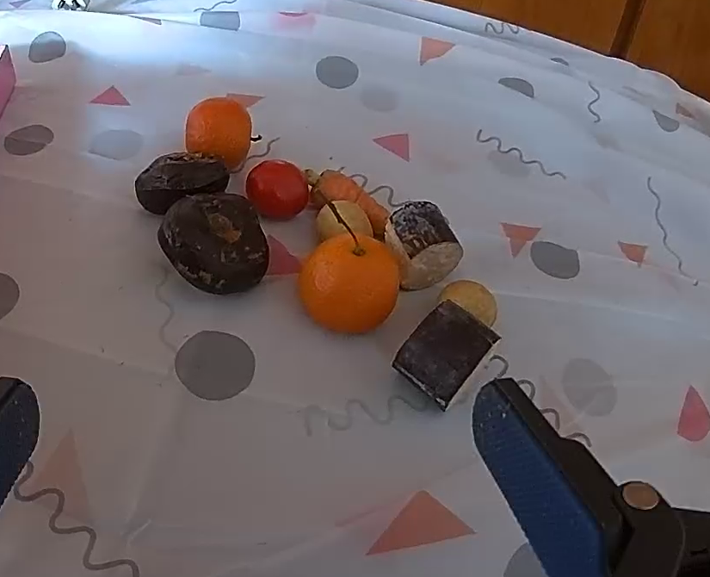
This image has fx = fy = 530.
> Range to the red tomato at (277, 188)?
[A] 42 cm
[B] 24 cm
[C] 72 cm
[D] 124 cm
B
> I'd like to know the distance between the spot at (342, 183) and the red tomato at (277, 188).
[A] 3 cm
[B] 6 cm
A
> Give the 3D distance separating the spot at (255, 419) and the dark cut block at (445, 343).
[A] 7 cm
[B] 2 cm
[C] 3 cm
[D] 5 cm
A
> Who's closer to the camera, the spot at (389, 549) or the dark cut block at (445, 343)?
[A] the dark cut block at (445, 343)
[B] the spot at (389, 549)
B
> Give me the direct distance from the spot at (607, 549) to the spot at (389, 549).
[A] 11 cm
[B] 30 cm
[C] 18 cm
[D] 51 cm
A
> I need to know: is the spot at (607, 549) over 20 cm from the camera?
[A] No
[B] Yes
A
